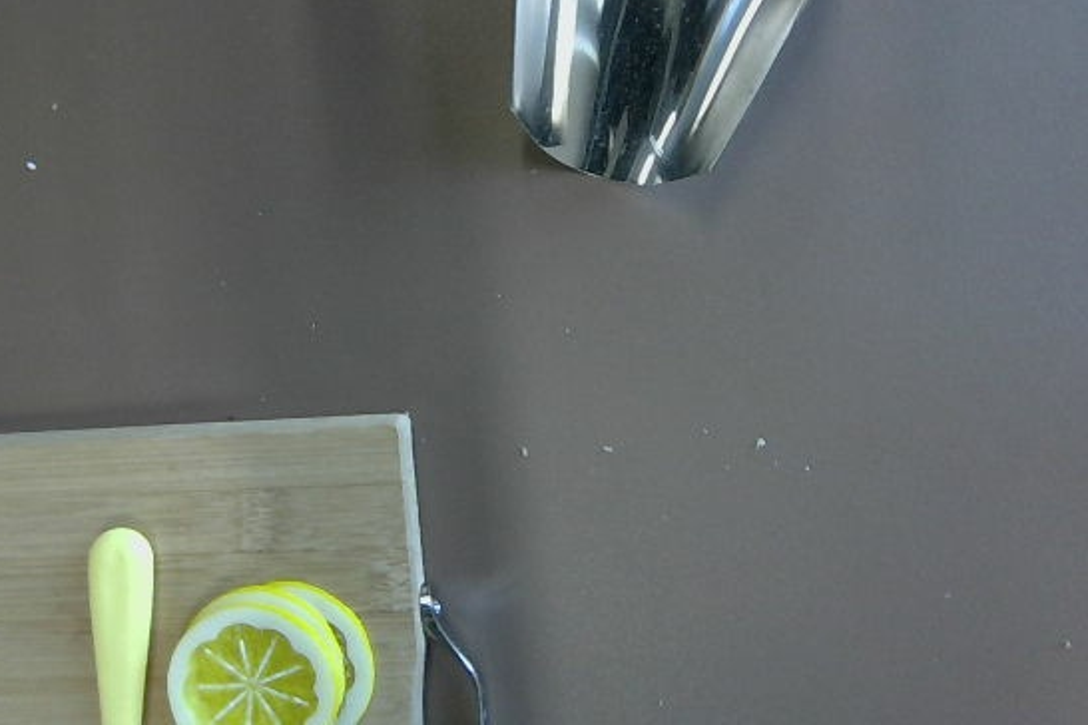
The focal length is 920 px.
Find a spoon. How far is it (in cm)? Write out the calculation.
Position in the image: (120, 564)
Edges: (92, 626), (150, 626)
Apparent size = 150 - 92 = 58 px
Real size ≈ 2.0 cm
Depth = focal length × real size / apparent size = 920 × 2.0 / 58 = 31.7 cm
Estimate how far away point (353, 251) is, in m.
0.328
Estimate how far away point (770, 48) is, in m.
0.282
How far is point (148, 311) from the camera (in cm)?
33.6
